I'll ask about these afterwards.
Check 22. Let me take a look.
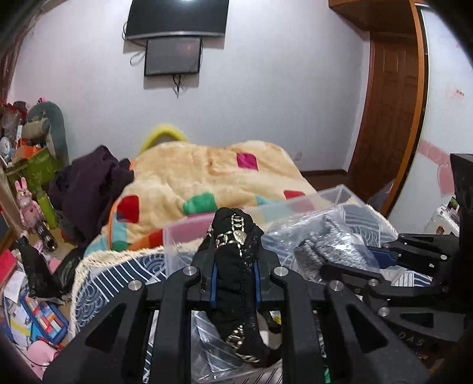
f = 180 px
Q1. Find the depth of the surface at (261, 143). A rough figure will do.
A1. That's 821 millimetres.

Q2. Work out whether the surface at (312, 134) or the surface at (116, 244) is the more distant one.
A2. The surface at (312, 134) is the farther one.

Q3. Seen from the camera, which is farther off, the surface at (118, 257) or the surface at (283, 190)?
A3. My answer is the surface at (283, 190).

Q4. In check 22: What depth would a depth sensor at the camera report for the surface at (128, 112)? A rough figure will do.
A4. Depth: 1092 millimetres.

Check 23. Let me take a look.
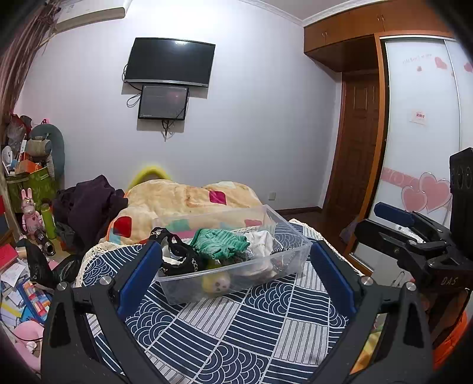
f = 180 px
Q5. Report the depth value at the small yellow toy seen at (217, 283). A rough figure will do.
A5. I'd estimate 241 millimetres.

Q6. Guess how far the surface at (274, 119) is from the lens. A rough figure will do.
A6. Depth: 1757 millimetres.

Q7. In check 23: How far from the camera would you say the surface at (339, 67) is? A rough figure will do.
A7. The depth is 1686 millimetres.

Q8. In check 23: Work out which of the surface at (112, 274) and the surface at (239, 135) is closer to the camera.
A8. It looks like the surface at (112, 274) is nearer.

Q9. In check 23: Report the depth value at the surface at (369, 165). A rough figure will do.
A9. Depth: 1659 millimetres.

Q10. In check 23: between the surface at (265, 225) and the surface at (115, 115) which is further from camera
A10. I think the surface at (115, 115).

